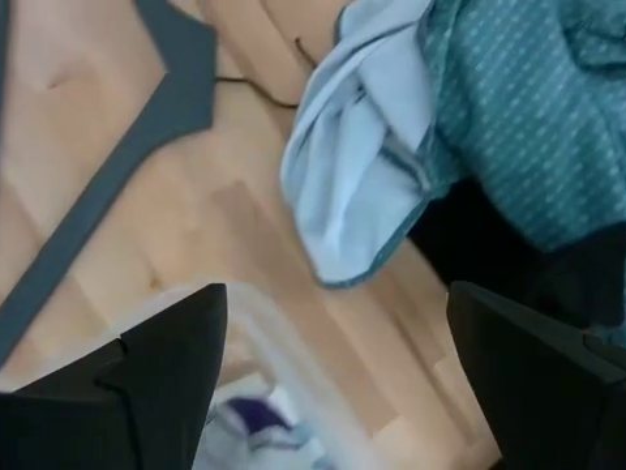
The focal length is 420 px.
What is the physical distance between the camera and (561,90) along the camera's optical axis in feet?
0.792

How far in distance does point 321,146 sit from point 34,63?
0.208 metres

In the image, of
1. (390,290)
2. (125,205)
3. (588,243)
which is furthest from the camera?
(390,290)

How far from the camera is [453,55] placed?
244 millimetres

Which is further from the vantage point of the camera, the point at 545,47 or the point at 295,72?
the point at 295,72

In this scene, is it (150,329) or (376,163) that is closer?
(150,329)

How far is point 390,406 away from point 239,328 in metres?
0.133

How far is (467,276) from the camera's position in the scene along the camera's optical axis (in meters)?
0.325

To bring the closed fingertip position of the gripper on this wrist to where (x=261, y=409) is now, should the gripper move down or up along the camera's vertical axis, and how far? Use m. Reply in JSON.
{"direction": "down", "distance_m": 0.084}

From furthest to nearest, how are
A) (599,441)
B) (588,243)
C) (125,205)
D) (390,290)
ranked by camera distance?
(390,290) > (125,205) > (588,243) > (599,441)

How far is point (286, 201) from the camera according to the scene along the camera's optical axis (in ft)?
1.035

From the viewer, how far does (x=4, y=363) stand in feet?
0.893

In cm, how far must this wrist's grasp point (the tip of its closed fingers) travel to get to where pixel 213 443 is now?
17.4

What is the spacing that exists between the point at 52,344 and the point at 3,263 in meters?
0.063

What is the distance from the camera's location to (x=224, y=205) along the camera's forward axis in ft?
1.016

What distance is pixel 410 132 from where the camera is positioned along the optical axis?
25.2 centimetres

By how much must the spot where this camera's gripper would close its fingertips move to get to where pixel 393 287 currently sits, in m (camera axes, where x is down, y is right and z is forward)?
(0.023, 0.053, 0.224)

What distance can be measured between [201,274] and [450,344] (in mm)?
203

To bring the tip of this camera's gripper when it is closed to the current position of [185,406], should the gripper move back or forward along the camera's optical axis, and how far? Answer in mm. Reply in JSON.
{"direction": "back", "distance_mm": 31}

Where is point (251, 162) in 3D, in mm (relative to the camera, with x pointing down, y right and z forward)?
(-54, -46, 316)

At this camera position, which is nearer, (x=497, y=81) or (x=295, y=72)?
(x=497, y=81)

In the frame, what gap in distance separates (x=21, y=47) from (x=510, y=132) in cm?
32.7

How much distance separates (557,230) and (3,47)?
1.255ft

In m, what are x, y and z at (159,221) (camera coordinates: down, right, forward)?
(-0.010, -0.109, 0.300)

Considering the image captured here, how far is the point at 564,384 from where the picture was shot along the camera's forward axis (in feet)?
0.221

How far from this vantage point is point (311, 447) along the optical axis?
264 millimetres

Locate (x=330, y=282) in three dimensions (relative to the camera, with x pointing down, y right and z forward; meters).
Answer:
(0.035, 0.013, 0.315)
